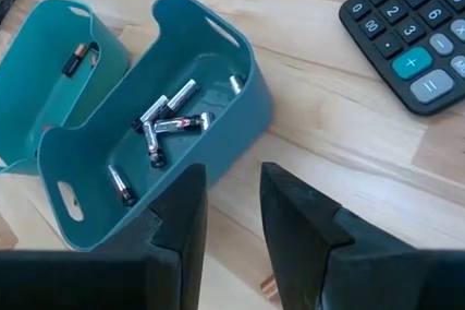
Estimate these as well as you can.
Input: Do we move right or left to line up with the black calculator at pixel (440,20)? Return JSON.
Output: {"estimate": "right"}
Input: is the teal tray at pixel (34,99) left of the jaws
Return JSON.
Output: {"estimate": true}
